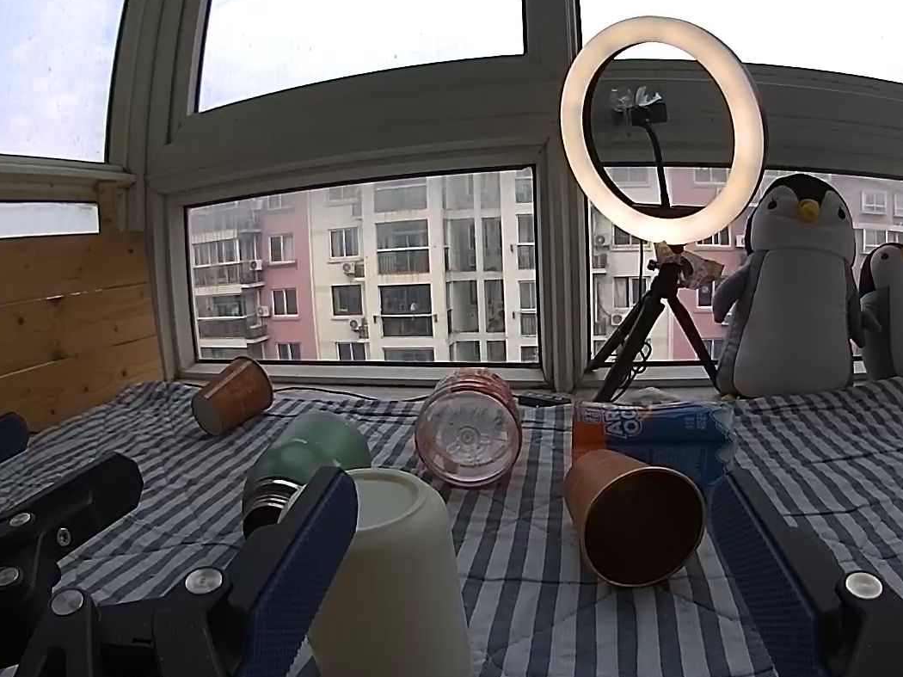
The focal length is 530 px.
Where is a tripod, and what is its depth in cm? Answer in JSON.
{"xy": [669, 282], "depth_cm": 60.3}
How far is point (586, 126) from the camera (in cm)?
60.1
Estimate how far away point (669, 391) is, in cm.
68.1
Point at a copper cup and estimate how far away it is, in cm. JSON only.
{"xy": [239, 391], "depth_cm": 52.8}
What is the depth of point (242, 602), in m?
0.066
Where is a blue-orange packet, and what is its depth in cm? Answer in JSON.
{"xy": [684, 438], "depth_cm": 37.0}
